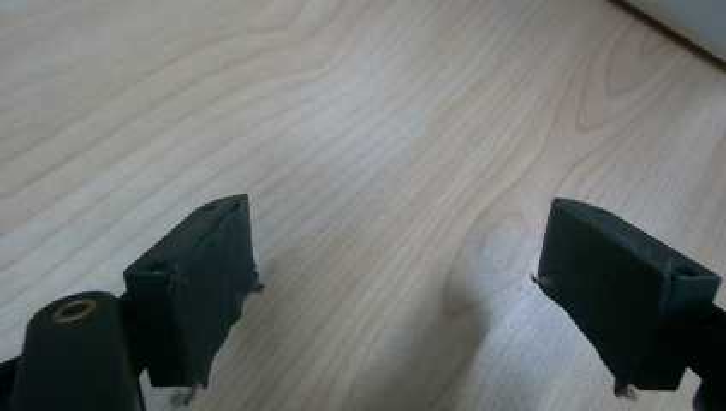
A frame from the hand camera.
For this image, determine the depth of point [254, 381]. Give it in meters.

0.095 m

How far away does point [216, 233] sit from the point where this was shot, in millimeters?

76 mm

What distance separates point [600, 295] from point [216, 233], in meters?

0.080 m

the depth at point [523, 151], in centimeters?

14.1 cm

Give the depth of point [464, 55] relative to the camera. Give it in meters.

0.160 m

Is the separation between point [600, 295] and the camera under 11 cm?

yes

